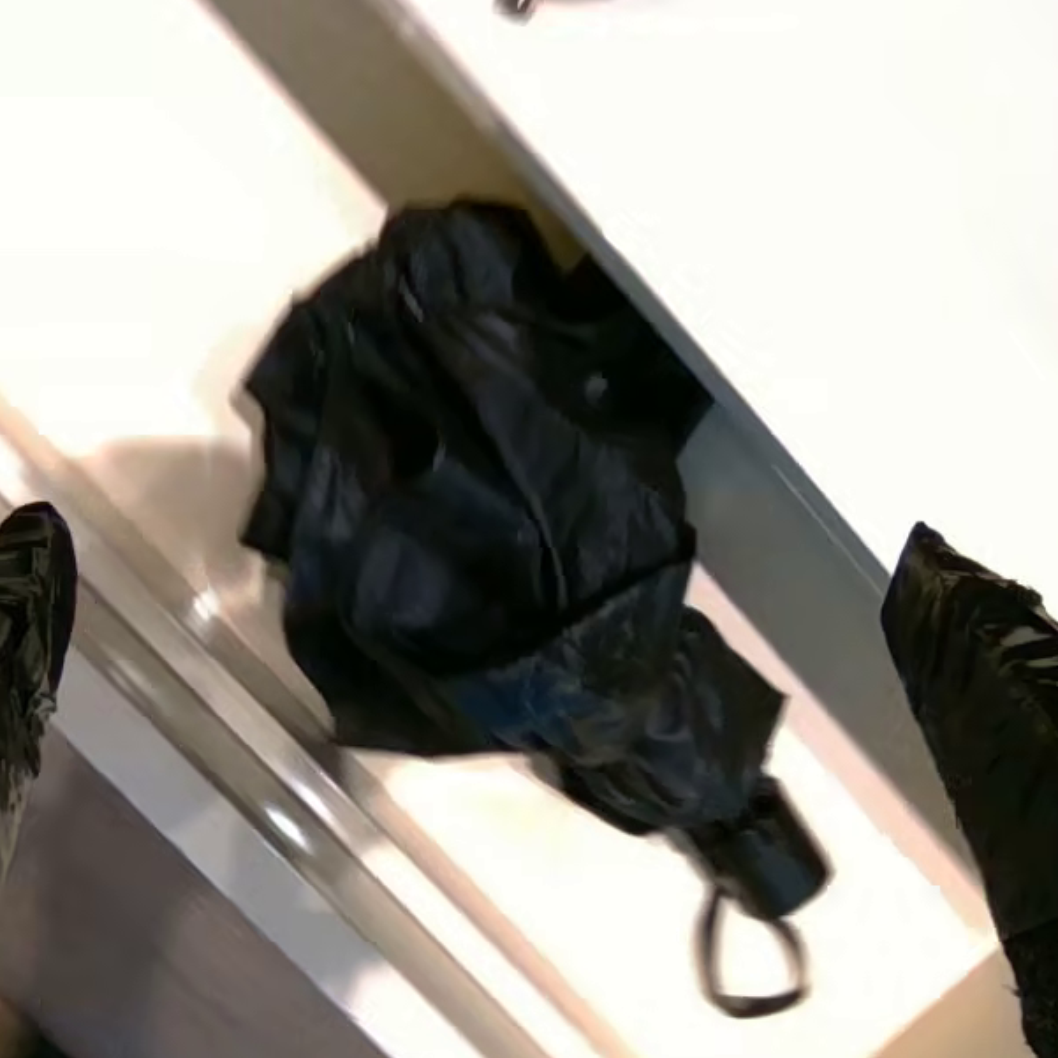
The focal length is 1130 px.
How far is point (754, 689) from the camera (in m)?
0.38
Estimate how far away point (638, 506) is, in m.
0.30
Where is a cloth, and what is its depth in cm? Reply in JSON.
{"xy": [483, 404], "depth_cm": 30.1}
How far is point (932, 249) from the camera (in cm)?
26.3
